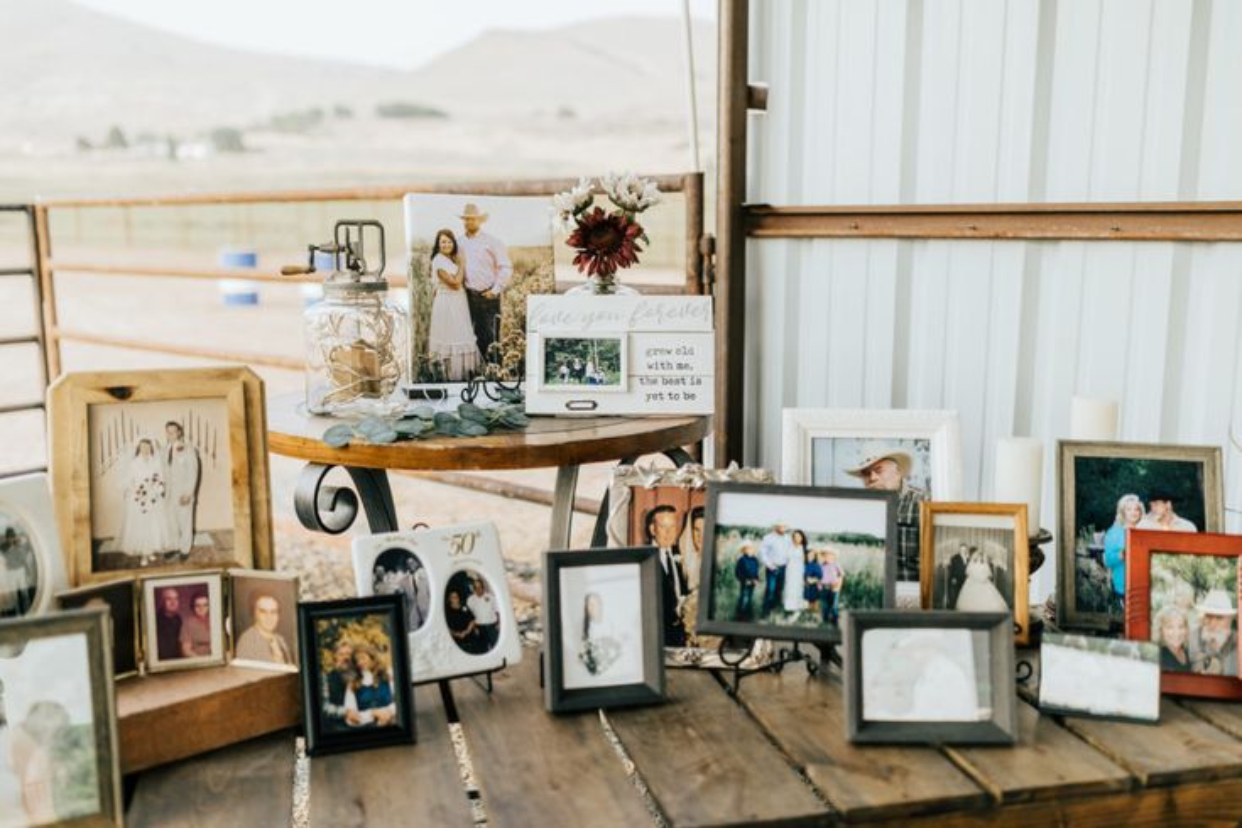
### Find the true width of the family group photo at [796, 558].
0.23 meters

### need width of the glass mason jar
0.16 meters

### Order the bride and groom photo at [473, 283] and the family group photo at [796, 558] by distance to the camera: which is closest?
the family group photo

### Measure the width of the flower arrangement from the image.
0.15 meters

